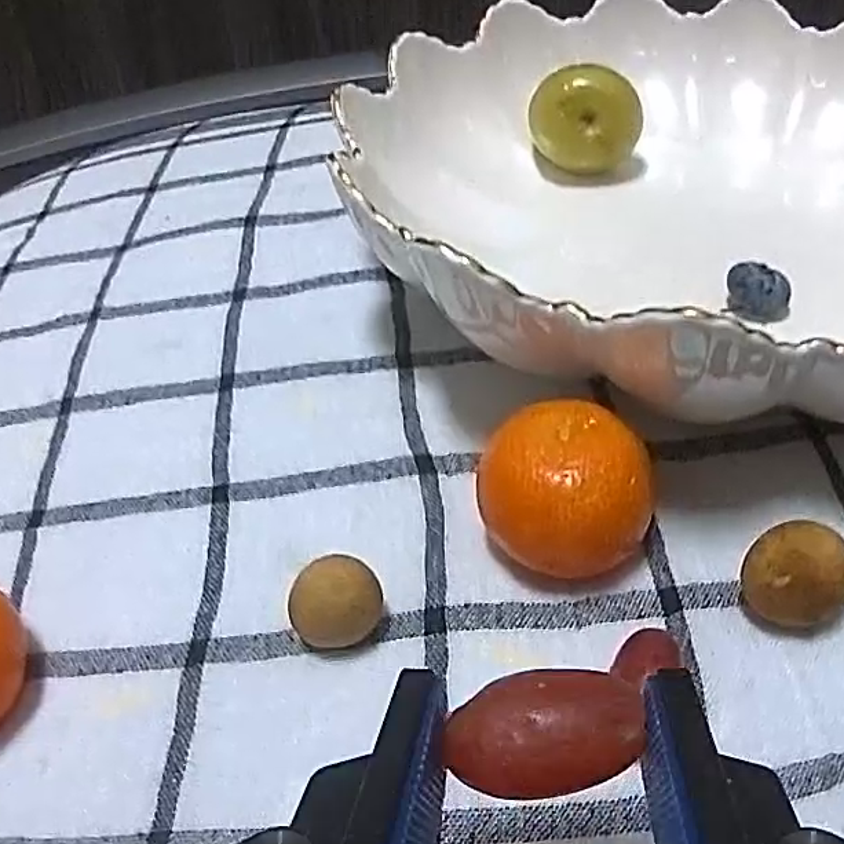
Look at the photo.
**Question:** If an ultrasonic sensor beside the lens pinged both, which echo would return last: the small orange at (563,478) or the red oblong fruit at (540,733)?
**Answer:** the small orange

**Question:** To slide the small orange at (563,478) to the horizontal centre of the photo, which way should it move, right or left?
**Answer:** left

**Question:** Which of the small orange at (563,478) or the red oblong fruit at (540,733) sits with a smaller gap to the image's lower border?
**Answer:** the red oblong fruit

**Question:** Which vertical edge of the picture, left or right, is furthest from the small orange at (563,478)?
**Answer:** left

